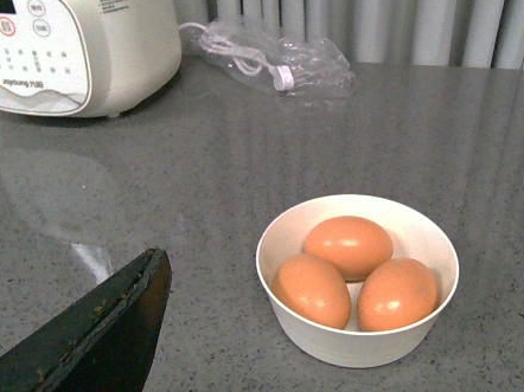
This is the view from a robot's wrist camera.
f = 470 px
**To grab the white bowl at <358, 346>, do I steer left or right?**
right

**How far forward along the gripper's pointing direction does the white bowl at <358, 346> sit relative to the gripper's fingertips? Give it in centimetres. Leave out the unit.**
8.8

